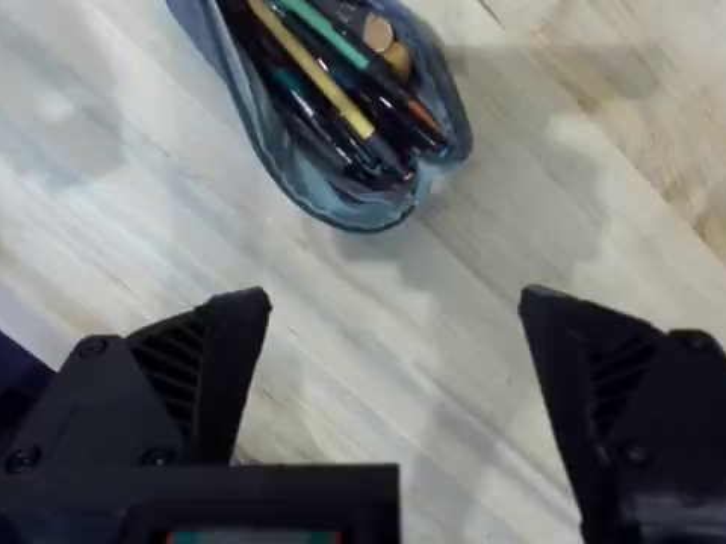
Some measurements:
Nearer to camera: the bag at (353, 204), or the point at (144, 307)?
The bag at (353, 204)

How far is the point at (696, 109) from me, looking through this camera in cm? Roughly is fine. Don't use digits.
Thirty-six centimetres

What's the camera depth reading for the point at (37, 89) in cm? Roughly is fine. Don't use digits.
Forty-one centimetres

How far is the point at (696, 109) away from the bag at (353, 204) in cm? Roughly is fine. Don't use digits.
Twenty-four centimetres

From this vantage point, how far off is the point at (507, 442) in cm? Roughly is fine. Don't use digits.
Forty-seven centimetres

